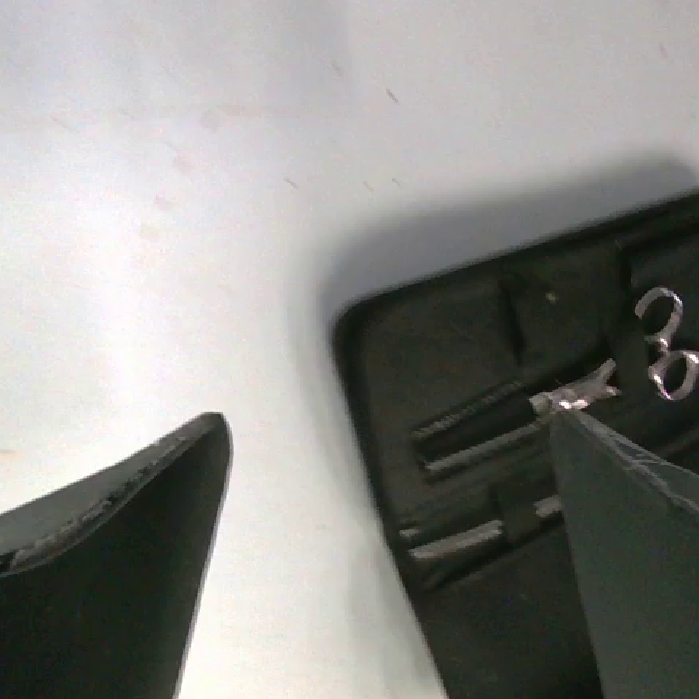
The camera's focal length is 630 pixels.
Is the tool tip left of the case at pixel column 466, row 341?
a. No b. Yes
b
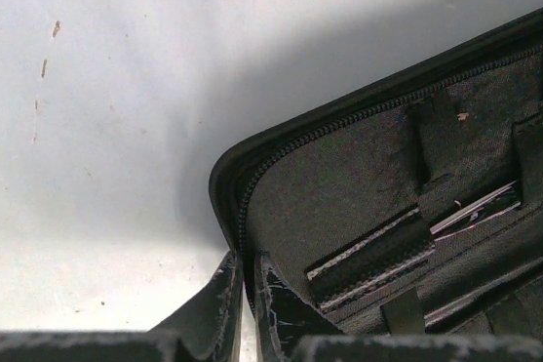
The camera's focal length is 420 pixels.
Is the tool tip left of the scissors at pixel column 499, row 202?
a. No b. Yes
b
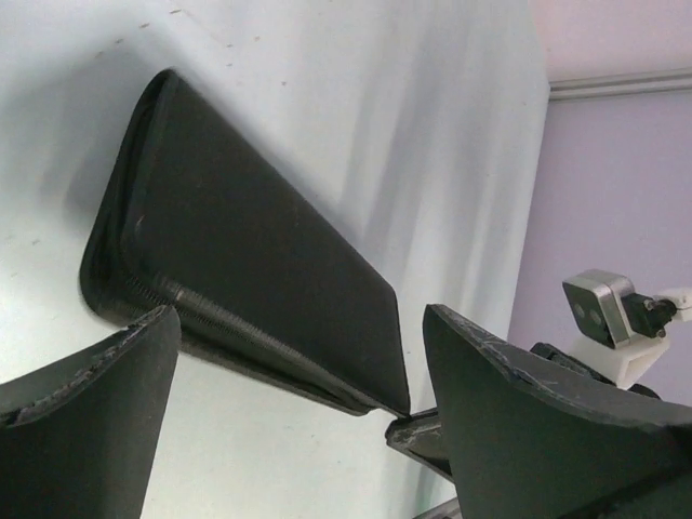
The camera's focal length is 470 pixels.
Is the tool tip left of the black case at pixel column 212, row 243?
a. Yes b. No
b
